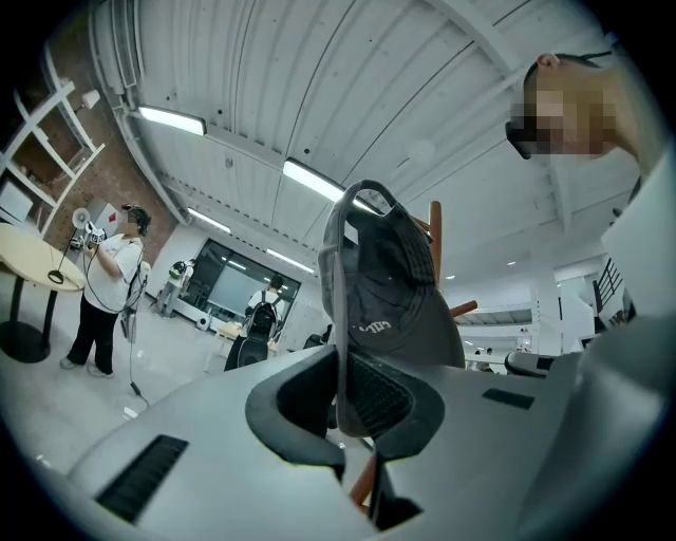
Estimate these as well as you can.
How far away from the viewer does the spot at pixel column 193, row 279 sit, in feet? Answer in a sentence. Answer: Seen from the camera, the spot at pixel column 193, row 279 lies at a depth of 13.4 feet.
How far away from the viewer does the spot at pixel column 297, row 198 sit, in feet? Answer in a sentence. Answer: Seen from the camera, the spot at pixel column 297, row 198 lies at a depth of 7.3 feet.
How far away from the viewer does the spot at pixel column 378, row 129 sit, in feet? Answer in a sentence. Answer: Seen from the camera, the spot at pixel column 378, row 129 lies at a depth of 3.6 feet.
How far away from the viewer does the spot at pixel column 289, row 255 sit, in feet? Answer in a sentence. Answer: Seen from the camera, the spot at pixel column 289, row 255 lies at a depth of 13.5 feet.
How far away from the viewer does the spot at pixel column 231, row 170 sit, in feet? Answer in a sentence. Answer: Seen from the camera, the spot at pixel column 231, row 170 lies at a depth of 6.5 feet.
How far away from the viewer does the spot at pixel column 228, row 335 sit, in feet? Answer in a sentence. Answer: Seen from the camera, the spot at pixel column 228, row 335 lies at a depth of 7.1 feet.
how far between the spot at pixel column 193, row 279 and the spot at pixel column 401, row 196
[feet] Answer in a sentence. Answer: The vector from the spot at pixel column 193, row 279 to the spot at pixel column 401, row 196 has a length of 19.4 feet.
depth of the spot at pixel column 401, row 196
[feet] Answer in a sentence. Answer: The distance from the camera to the spot at pixel column 401, row 196 is 5.4 feet.
